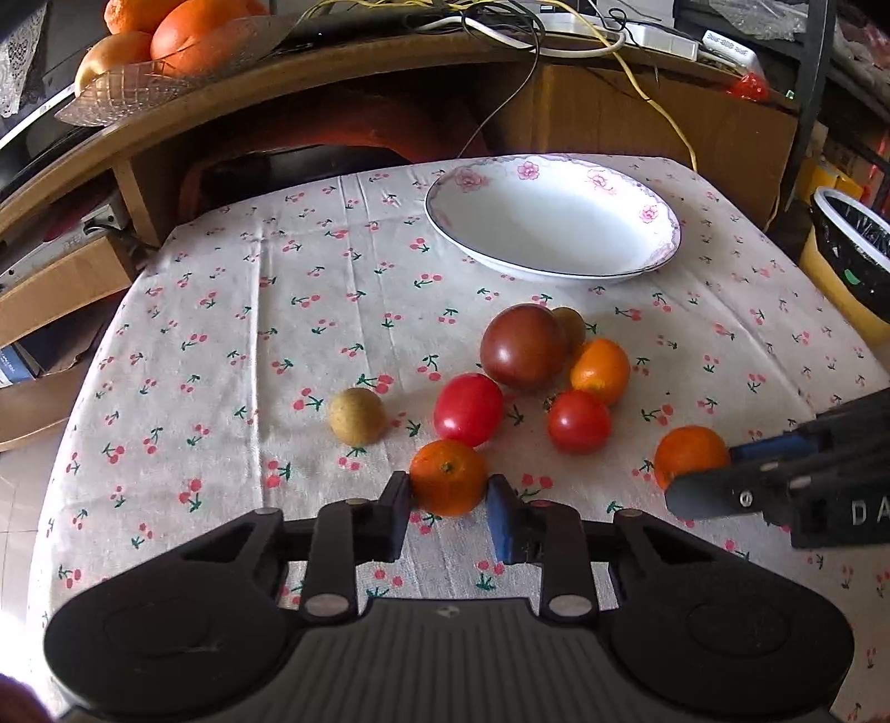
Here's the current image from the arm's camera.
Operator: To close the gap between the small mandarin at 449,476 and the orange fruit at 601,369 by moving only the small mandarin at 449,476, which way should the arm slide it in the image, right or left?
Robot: right
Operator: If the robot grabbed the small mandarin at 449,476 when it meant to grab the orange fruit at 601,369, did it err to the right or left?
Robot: left
